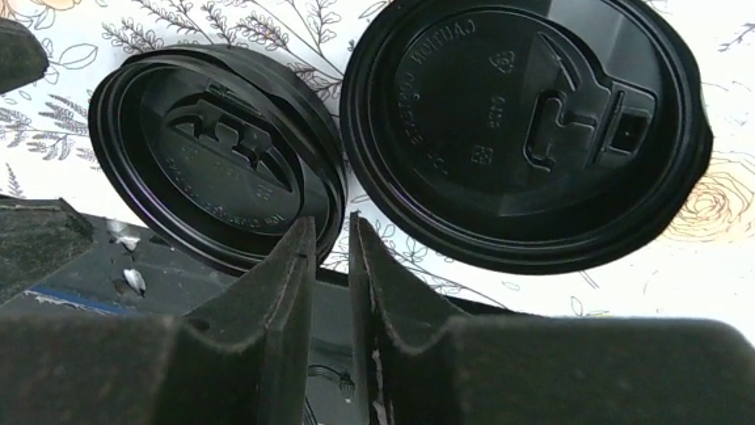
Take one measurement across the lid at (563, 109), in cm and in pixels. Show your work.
Actual span ≈ 9.5 cm
Endpoints: (347, 152), (698, 83)
Span in the image = sqrt((698 - 347)^2 + (152 - 83)^2) = 358 px
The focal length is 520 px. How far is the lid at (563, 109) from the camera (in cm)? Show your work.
Distance from the camera = focal length * actual span / span in the image = 520 * 9.5 / 358 = 13.8 cm
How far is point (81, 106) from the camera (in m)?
0.204
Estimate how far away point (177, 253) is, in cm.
24.6
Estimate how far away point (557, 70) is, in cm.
13.5
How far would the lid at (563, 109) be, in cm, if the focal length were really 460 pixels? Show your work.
Distance from the camera = focal length * actual span / span in the image = 460 * 9.5 / 358 = 12.2 cm
